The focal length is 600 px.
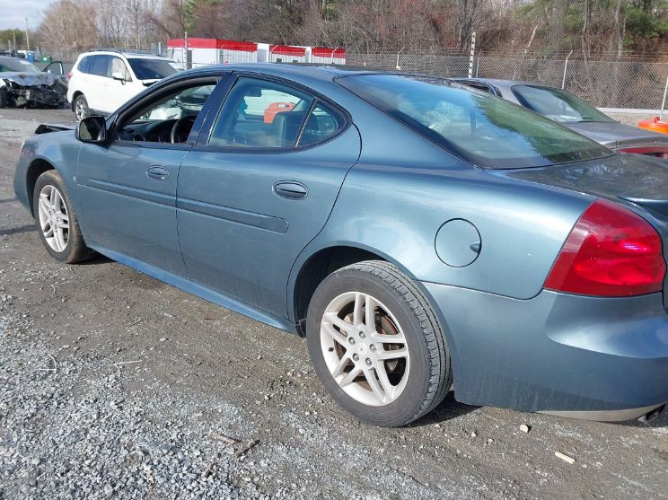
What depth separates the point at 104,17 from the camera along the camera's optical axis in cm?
6139

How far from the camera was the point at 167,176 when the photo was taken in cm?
346

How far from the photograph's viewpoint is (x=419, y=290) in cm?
245

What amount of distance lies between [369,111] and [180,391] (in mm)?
1631

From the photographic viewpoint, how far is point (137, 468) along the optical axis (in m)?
2.39

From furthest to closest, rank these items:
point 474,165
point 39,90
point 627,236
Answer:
point 39,90
point 474,165
point 627,236

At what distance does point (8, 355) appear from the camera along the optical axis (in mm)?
3268

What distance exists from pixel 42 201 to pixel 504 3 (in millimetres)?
32665

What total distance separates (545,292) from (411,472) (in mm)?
905

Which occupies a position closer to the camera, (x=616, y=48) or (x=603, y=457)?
(x=603, y=457)

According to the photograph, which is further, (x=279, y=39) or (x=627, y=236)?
(x=279, y=39)

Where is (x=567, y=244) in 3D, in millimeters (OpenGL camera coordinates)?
(819, 19, -2112)

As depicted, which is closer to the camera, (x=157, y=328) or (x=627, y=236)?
(x=627, y=236)

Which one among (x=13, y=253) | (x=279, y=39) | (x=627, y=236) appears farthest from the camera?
(x=279, y=39)

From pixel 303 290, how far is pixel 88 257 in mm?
2384

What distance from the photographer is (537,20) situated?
99.8 ft

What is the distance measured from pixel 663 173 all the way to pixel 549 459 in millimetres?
1390

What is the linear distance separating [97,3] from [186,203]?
68442 millimetres

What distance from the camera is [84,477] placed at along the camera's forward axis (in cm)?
232

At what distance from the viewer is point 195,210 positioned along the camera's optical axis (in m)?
3.31

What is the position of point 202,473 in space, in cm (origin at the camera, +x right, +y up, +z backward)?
(-52, -88, -237)

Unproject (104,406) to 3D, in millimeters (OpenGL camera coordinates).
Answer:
(-1067, -727, -2813)

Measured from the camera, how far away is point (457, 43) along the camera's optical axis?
96.4 ft
